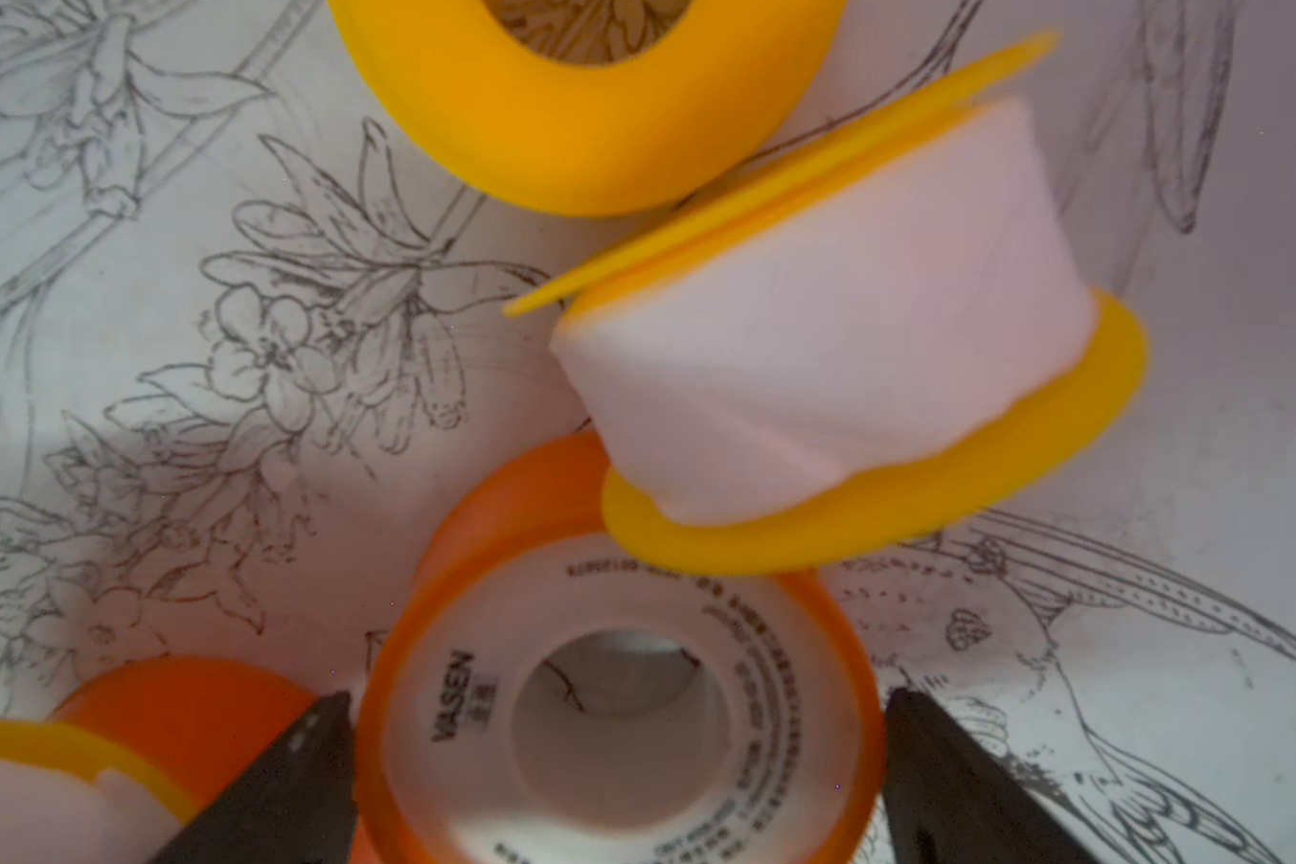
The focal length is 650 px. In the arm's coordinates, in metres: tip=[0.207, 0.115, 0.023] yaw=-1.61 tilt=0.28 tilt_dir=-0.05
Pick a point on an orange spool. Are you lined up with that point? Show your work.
Orange spool: at (762, 748)
Going straight down, the gripper lands at: (623, 671)
Error right in the image ≈ 0.019 m
Error up in the image ≈ 0.004 m
Image right, in the arm's axes = (cos(yaw), sin(yaw)) = (cos(-1.61), sin(-1.61)) = (-0.039, -0.999)
Image up, in the arm's axes = (-sin(yaw), cos(yaw)) = (0.999, -0.039)
Move = error right × image right + error up × image up = 0.019 × (-0.039, -0.999) + 0.004 × (0.999, -0.039) = (0.003, -0.019) m
Goal = tip + move = (0.207, 0.115) + (0.003, -0.019) = (0.210, 0.096) m
Distance to move = √(0.003² + (-0.019)²) = 0.019 m
Lined up (within 0.02 m)? 0.019 < 0.02, so yes
